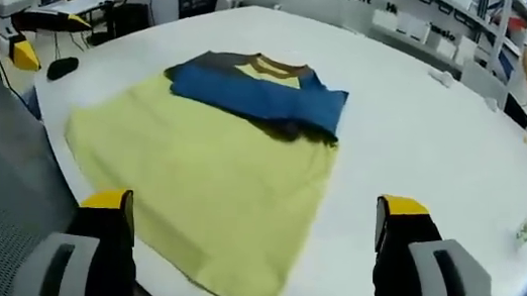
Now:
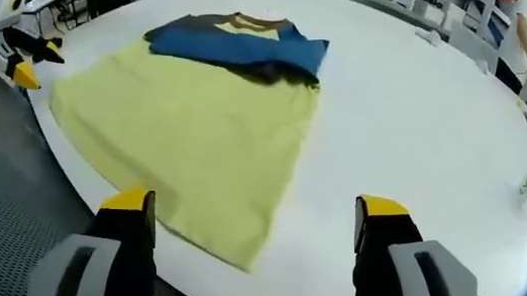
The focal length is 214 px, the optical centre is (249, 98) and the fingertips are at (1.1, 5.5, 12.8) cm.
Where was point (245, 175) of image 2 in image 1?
[265, 234]
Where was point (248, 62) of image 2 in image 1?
[270, 117]
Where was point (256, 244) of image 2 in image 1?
out of view
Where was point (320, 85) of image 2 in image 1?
[339, 143]
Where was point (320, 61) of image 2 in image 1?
[339, 116]
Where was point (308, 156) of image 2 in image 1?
[325, 213]
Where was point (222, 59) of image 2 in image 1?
[244, 110]
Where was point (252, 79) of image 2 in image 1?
[273, 134]
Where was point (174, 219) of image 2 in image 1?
[199, 275]
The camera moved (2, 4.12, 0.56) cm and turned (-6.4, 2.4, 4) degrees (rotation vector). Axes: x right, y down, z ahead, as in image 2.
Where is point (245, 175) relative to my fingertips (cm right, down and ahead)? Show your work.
Match in image 1: (265, 234)
Lens distortion: too large to triangulate
Estimated depth ~ 18.6 cm
Right of the camera ~ -0.3 cm
Down from the camera ~ 7.0 cm
Offset = (right, down, depth) - fingertips = (-0.3, 7.0, 18.6) - (1.1, 5.5, 12.8) = (-1.4, 1.5, 5.8) cm
Between the fingers? no
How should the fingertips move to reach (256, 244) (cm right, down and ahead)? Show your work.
Match in image 1: out of view, so can't triangulate
Estimated depth ~ 13.7 cm
Right of the camera ~ 0.6 cm
Down from the camera ~ 11.2 cm
Offset = (right, down, depth) - fingertips = (0.6, 11.2, 13.7) - (1.1, 5.5, 12.8) = (-0.5, 5.7, 0.9) cm
Between the fingers? no
